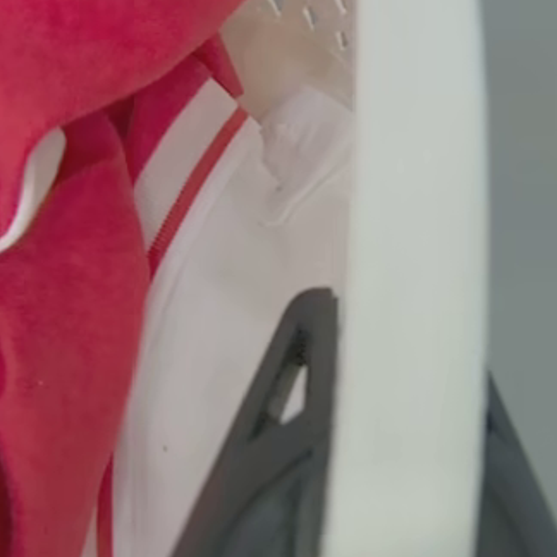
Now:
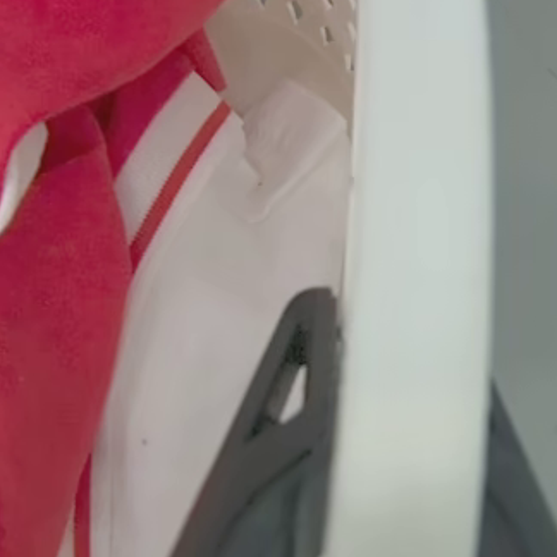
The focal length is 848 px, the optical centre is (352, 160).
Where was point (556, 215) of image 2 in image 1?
out of view
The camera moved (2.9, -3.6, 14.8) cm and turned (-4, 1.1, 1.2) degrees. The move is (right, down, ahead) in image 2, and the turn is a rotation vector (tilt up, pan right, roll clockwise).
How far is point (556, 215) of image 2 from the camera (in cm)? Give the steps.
Match in image 1: out of view, so can't triangulate
Estimated depth ≈ 24.1 cm
